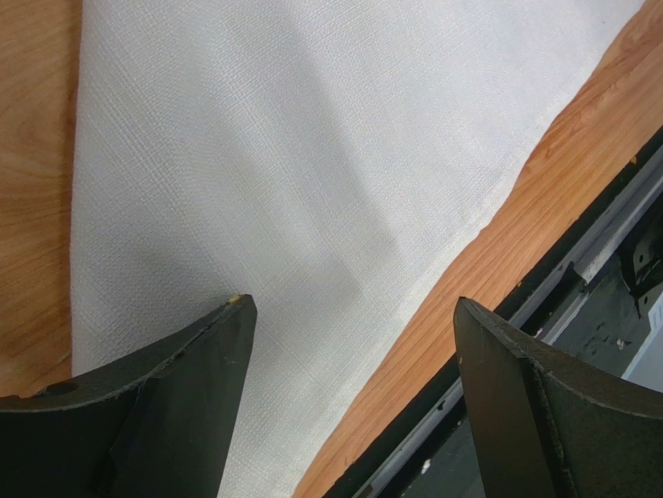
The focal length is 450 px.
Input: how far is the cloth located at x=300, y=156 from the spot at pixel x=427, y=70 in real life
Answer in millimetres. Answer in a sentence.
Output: The straight-line distance between the spot at pixel x=427, y=70 and the cloth located at x=300, y=156 is 70 mm.
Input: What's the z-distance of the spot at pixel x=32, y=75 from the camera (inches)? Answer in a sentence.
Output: From the lens, the spot at pixel x=32, y=75 is about 4.5 in away.
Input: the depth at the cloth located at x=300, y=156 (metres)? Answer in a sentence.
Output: The cloth located at x=300, y=156 is at a depth of 0.157 m.
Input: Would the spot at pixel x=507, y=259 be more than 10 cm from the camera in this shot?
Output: yes
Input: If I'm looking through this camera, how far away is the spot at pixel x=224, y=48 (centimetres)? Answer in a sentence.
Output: The distance from the camera to the spot at pixel x=224, y=48 is 13.7 cm.
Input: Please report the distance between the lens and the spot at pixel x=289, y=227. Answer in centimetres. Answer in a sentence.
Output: The estimated depth of the spot at pixel x=289, y=227 from the camera is 16.0 cm.
